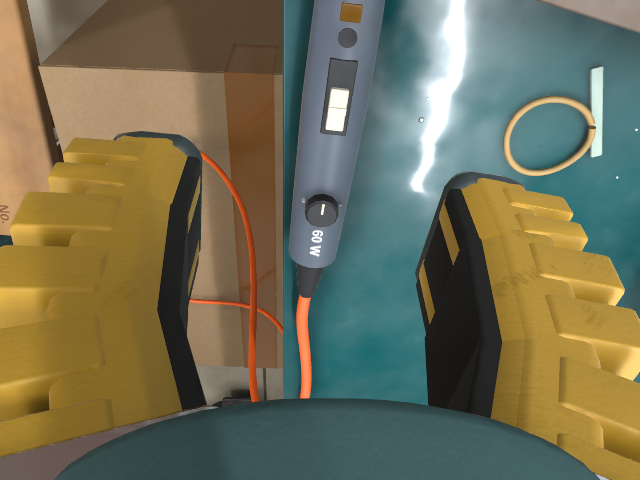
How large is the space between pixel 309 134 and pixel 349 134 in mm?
13

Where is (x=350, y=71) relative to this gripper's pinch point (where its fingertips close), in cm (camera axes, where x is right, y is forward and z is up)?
(1.0, 4.8, 5.1)

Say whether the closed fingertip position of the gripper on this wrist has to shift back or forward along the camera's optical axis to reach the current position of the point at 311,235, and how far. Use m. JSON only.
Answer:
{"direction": "forward", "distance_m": 0.090}

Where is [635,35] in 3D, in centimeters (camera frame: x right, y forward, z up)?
(10.4, 18.3, 6.8)

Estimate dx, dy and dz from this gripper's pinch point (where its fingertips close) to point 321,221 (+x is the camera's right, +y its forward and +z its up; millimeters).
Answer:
(1, 78, 7)

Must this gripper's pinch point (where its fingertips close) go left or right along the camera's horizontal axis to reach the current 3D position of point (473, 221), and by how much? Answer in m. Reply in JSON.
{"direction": "right", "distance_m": 0.030}

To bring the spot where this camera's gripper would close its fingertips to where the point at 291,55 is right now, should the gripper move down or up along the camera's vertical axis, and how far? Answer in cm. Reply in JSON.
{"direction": "up", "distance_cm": 6.2}

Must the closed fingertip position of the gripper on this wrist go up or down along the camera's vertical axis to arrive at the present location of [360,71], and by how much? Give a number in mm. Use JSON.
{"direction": "up", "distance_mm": 51}

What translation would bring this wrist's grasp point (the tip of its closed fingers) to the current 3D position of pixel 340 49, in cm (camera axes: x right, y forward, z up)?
(0.6, 4.4, 5.6)

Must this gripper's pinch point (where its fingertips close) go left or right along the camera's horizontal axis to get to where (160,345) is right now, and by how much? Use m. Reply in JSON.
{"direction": "left", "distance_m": 0.020}

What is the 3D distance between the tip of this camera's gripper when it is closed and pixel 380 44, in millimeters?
95

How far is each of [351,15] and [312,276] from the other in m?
0.107

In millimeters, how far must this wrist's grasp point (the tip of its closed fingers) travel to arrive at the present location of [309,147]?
75

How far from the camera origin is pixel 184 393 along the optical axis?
0.067 metres

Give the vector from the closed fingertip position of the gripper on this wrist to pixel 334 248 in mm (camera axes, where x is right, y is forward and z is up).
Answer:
(6, 100, -3)

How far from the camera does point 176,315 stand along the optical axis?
7.7cm

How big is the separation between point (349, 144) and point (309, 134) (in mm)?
14

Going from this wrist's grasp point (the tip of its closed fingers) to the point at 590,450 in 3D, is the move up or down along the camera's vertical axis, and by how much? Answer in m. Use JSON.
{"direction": "down", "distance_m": 0.025}

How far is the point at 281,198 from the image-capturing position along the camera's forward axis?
0.620m

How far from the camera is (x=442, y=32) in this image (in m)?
0.182
